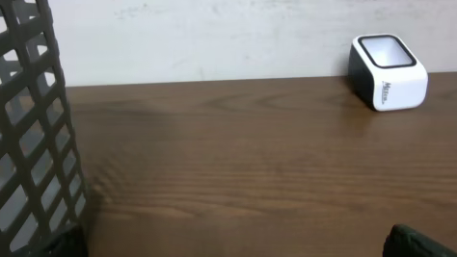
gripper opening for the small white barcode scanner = 11.2cm
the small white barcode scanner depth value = 45.4cm
